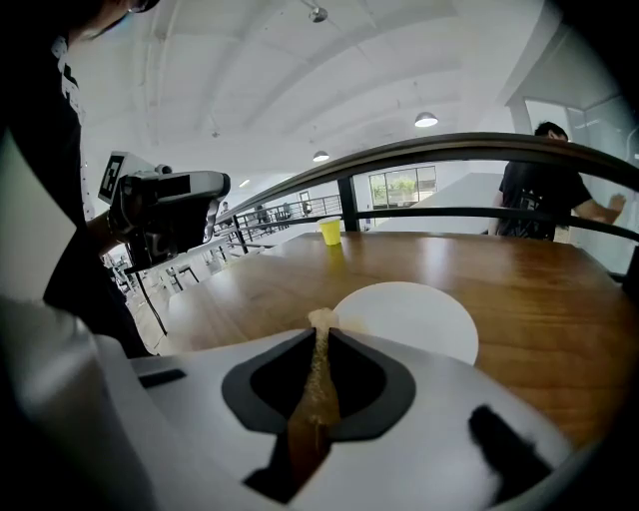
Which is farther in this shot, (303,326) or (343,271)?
(343,271)

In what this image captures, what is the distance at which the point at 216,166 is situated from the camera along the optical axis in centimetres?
314.9

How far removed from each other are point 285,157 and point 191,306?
5000 mm

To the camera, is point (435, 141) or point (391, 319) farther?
point (435, 141)

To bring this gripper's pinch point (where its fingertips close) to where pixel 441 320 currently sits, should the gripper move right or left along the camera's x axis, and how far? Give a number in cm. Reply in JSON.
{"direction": "right", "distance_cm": 13.2}

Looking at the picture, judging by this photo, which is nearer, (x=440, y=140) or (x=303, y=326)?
(x=303, y=326)

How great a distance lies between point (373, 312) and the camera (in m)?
0.164

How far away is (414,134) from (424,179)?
1.703 metres

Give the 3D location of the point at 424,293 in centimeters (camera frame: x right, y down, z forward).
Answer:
(13.0, 5.3, 16.5)

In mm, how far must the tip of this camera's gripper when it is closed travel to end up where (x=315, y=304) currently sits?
106

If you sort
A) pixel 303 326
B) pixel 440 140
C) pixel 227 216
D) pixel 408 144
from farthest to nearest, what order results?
1. pixel 227 216
2. pixel 408 144
3. pixel 440 140
4. pixel 303 326

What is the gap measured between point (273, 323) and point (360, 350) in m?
0.152

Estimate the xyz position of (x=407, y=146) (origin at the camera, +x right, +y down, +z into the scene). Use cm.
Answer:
(26.1, -32.8, 36.5)

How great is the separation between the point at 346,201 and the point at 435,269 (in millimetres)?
473

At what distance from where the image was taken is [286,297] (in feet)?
0.788

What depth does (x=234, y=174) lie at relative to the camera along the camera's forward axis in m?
3.578

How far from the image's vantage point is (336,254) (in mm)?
379

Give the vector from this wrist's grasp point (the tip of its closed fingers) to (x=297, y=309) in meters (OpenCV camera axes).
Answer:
(-0.030, 0.030, 0.100)

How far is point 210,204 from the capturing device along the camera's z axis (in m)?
0.147

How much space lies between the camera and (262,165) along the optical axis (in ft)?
12.691

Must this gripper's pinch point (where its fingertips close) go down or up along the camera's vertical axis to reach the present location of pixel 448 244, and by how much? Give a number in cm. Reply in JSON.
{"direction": "up", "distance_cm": 7.3}

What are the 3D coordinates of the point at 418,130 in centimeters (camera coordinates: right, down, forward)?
(313.6, -401.1, 355.5)

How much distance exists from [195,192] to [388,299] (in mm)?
248

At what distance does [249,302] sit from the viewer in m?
0.244

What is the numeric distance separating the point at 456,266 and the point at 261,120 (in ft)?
15.002

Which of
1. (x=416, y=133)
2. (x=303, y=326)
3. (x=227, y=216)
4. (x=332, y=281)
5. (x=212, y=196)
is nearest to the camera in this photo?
(x=212, y=196)

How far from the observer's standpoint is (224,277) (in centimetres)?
38.8
